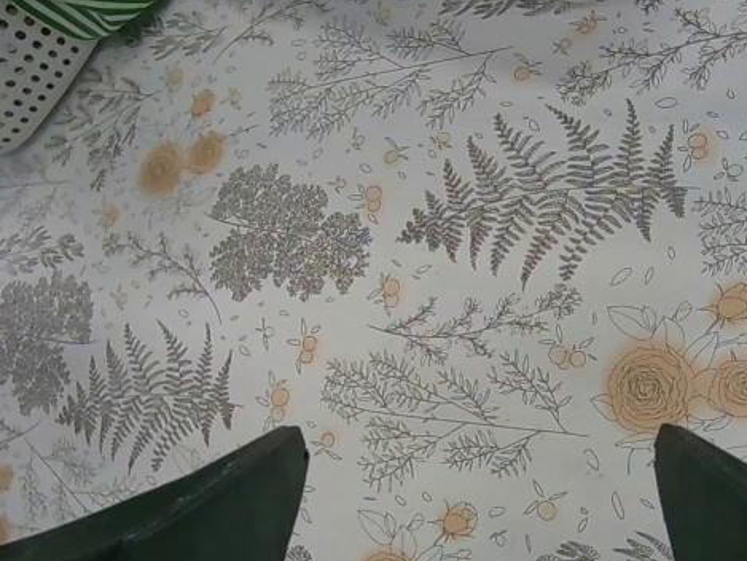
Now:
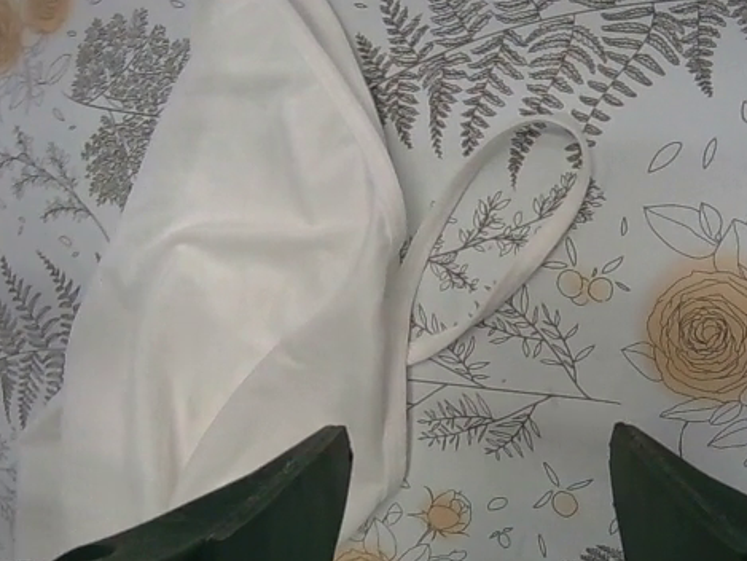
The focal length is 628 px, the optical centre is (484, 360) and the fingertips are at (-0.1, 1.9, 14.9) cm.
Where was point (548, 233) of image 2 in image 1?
[544, 321]
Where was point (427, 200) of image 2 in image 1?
[464, 297]
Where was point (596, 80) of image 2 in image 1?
[579, 228]
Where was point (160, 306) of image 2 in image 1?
[252, 363]
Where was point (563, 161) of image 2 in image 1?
[556, 276]
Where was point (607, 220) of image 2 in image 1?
[583, 314]
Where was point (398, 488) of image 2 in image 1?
[422, 501]
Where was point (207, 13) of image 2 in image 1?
[322, 170]
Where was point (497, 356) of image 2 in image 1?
[504, 402]
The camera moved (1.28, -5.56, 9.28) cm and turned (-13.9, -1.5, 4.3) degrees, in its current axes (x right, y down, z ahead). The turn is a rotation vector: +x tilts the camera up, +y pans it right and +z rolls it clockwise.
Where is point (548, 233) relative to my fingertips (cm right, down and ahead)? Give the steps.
Match in image 1: (544, 321)
Lens distortion: small
Corrected for the turn = (544, 321) rotated by (13.9, 1.5, -4.3) degrees = (555, 157)
Disparity in y = 157 - 233 = -76 px
Pixels from centre = 157 - 360 = -203 px
Depth = (focal length · move down - pixels from centre · move ahead) / disparity = (628 · (-5.56) - (-203) · 9.28) / (-76) = (-3491.68 - (-1883.84)) / (-76) = -1607.84 / (-76) = 21.2 cm
Right of the camera = (x - centre x) · depth / focal length = (548 - 484) · 21.2 / 628 = 2.2 cm
Down from the camera = (y - centre y) · depth / focal length = (233 - 360) · 21.2 / 628 = -4.3 cm
Offset = (right, down, depth) - fingertips = (2.2, -4.3, 21.2) - (-0.1, 1.9, 14.9) = (2.3, -6.2, 6.3) cm
Between the fingers? no
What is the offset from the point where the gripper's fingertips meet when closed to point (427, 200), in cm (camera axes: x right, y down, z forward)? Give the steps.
Match in image 1: (464, 297)
Lens distortion: small
Corrected for the turn = (464, 297) rotated by (13.9, 1.5, -4.3) degrees = (469, 137)
Disparity in y = 137 - 200 = -63 px
Pixels from centre = 137 - 360 = -223 px
Depth = (focal length · move down - pixels from centre · move ahead) / disparity = (628 · (-5.56) - (-223) · 9.28) / (-63) = (-3491.68 - (-2069.44)) / (-63) = -1422.24 / (-63) = 22.6 cm
Right of the camera = (x - centre x) · depth / focal length = (427 - 484) · 22.6 / 628 = -2.1 cm
Down from the camera = (y - centre y) · depth / focal length = (200 - 360) · 22.6 / 628 = -5.8 cm
Offset = (right, down, depth) - fingertips = (-2.1, -5.8, 22.6) - (-0.1, 1.9, 14.9) = (-2.0, -7.7, 7.7) cm
Between the fingers? no
